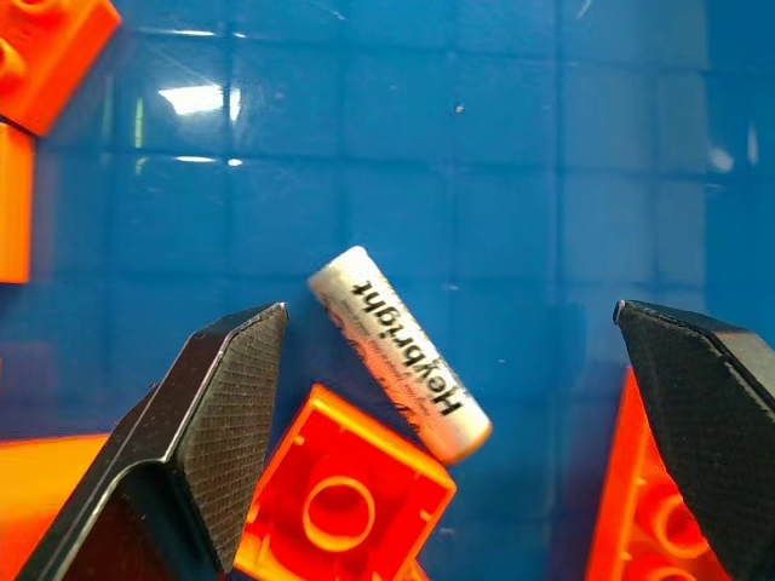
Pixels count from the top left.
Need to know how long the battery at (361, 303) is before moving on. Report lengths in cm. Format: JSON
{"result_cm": 5.3}
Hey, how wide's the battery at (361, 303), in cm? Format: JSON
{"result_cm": 1.5}
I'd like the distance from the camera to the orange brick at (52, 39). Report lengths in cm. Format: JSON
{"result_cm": 10.7}
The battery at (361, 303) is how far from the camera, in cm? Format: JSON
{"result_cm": 10.7}
